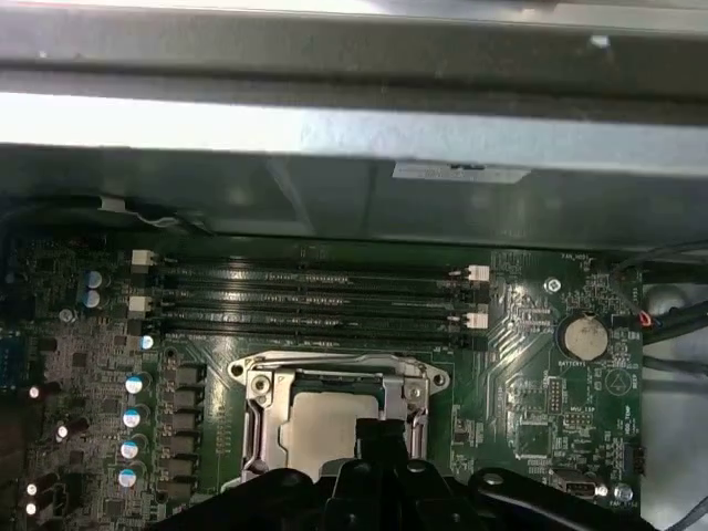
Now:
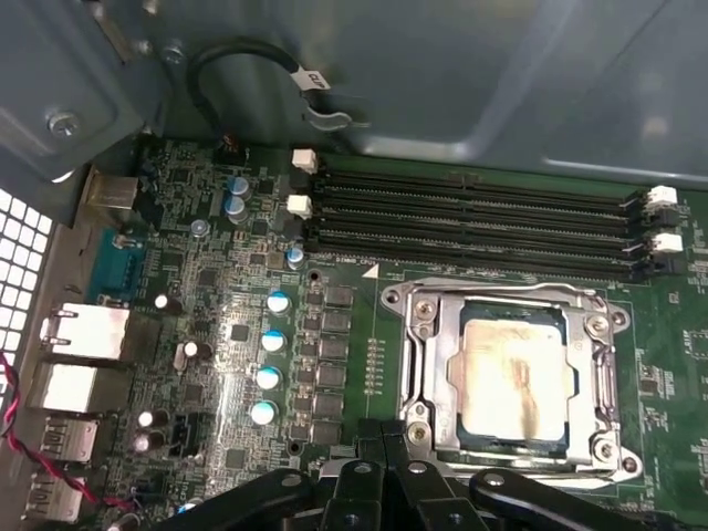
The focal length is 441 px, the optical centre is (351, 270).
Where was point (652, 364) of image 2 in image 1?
[466, 418]
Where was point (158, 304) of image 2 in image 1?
[33, 394]
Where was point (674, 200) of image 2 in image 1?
[486, 279]
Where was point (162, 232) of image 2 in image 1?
[36, 320]
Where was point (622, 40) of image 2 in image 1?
[363, 200]
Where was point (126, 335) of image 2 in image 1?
out of view
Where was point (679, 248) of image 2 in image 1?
[485, 326]
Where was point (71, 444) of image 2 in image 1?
out of view
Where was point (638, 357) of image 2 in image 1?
[455, 412]
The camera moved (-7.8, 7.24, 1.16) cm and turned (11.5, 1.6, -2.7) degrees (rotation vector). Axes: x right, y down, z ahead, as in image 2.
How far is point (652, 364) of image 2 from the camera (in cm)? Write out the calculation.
Match in image 1: (466, 418)
Lens distortion: small
Corrected for the turn = (466, 418) rotated by (-11.5, -1.6, 2.7) degrees = (453, 529)
Parallax in x = 453 - 652 = -199 px
Pixels from centre = 453 - 351 = 102 px
Depth = (focal length * move right - pixels from centre * move ahead) / parallax = (441 * (-7.8) - 102 * 1.16) / (-199) = (-3439.8 - 118.32) / (-199) = -3558.12 / (-199) = 17.9 cm
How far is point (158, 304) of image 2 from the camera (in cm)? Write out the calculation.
Match in image 1: (33, 394)
Lens distortion: small
Corrected for the turn = (33, 394) rotated by (-11.5, -1.6, 2.7) degrees = (-21, 483)
Parallax in x = -21 - 158 = -179 px
Pixels from centre = -21 - 351 = -372 px
Depth = (focal length * move right - pixels from centre * move ahead) / parallax = (441 * (-7.8) - (-372) * 1.16) / (-179) = (-3439.8 - (-431.52)) / (-179) = -3008.28 / (-179) = 16.8 cm
